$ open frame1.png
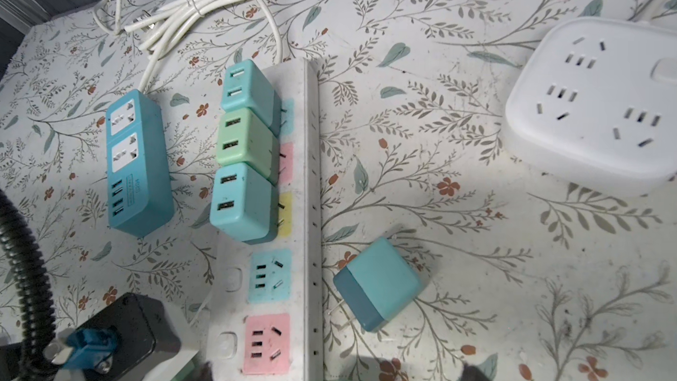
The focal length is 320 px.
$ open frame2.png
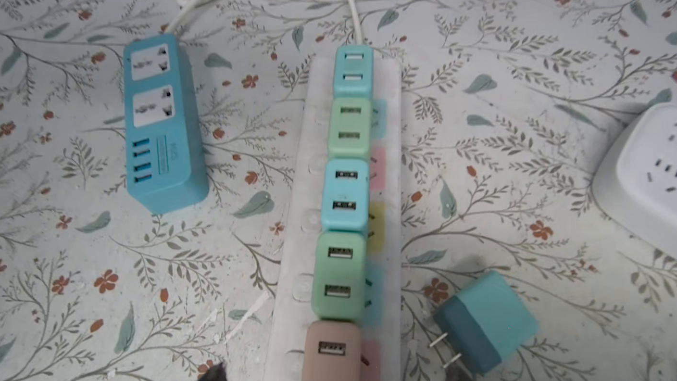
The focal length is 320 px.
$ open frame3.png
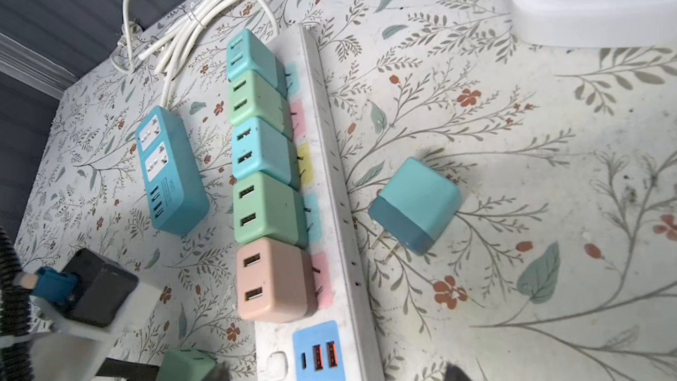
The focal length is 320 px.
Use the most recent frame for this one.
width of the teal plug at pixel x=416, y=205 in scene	0.044 m
